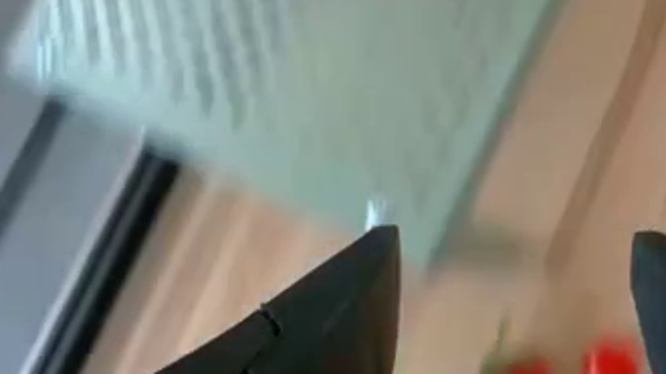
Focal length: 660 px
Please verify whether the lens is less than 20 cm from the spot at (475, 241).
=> nope
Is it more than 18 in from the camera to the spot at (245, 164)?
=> nope
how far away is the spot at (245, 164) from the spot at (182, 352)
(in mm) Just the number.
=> 199
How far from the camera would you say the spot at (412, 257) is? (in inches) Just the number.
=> 8.4
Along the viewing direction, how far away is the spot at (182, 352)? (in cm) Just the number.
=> 40.7
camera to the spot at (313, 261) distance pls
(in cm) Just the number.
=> 37.9
